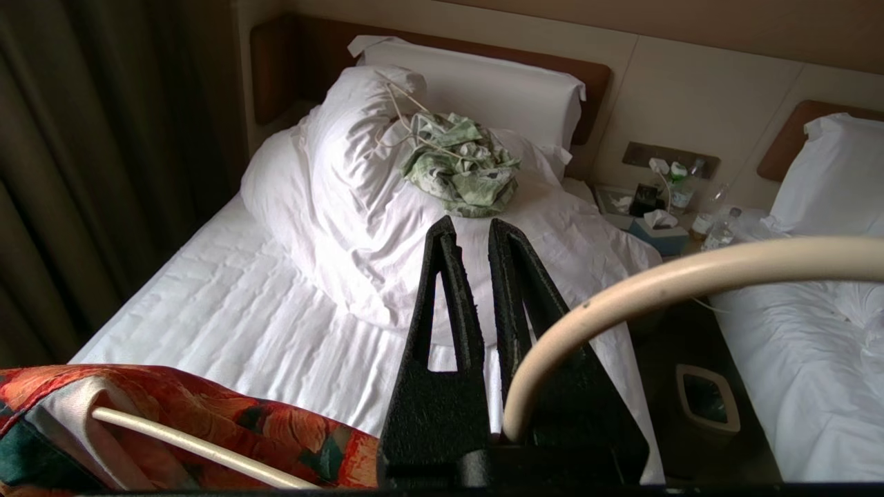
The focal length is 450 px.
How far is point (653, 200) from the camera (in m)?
1.67
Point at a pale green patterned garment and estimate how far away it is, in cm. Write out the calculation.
Location: (471, 181)
Opposite edges: (411, 126), (507, 202)
Size in the image = √((507 − 411)² + (202 − 126)²) = 122 px
Physical size ≈ 28.2 cm
Distance from the camera = focal length × physical size ÷ size in the image = 450 × 28.2 ÷ 122 = 104.0 cm
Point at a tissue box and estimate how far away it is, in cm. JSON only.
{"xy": [667, 239], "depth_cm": 150.3}
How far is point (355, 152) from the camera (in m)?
0.99
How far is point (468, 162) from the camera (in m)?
0.97
